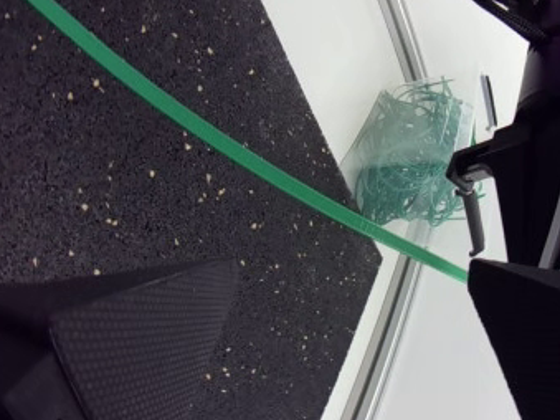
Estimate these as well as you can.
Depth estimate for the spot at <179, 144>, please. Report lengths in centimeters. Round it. 28 cm
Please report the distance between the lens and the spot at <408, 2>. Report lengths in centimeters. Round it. 61 cm
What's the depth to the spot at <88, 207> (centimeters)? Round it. 23 cm
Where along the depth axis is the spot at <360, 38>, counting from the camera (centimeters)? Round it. 54 cm
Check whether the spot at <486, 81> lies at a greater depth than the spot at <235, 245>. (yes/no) yes
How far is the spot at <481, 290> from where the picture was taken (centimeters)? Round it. 9 cm
